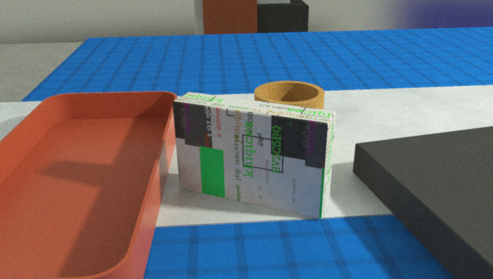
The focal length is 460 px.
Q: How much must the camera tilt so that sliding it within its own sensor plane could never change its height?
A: Roughly 65 degrees
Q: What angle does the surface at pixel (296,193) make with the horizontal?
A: Roughly 90 degrees
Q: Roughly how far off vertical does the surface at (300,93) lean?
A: Roughly 1 degree
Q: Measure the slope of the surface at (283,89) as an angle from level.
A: Roughly 90 degrees
